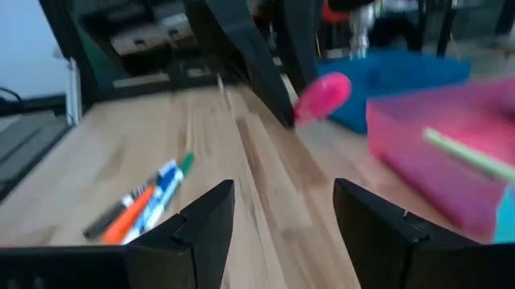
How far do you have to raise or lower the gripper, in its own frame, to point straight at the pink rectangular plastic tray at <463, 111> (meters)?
down: 0.034 meters

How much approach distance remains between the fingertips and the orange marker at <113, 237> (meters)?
0.110 meters

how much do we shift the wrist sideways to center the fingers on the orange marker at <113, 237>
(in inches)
left: 6.2 inches

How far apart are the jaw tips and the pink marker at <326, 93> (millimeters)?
43 millimeters

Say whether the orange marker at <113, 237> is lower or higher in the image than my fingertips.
lower

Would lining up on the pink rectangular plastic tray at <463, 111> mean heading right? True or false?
true

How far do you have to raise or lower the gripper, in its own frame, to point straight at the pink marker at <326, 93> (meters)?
up: 0.037 meters

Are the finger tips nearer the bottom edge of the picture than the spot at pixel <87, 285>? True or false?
false

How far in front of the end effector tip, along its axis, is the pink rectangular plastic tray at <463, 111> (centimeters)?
27.9 centimeters

